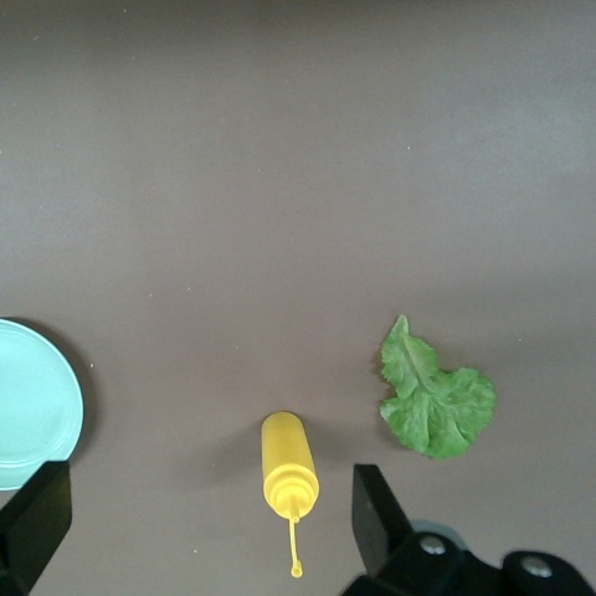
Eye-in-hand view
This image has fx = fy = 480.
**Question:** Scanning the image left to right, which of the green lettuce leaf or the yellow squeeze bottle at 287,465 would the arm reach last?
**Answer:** the green lettuce leaf

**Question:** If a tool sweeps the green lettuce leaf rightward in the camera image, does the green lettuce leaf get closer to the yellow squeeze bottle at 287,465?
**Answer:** no

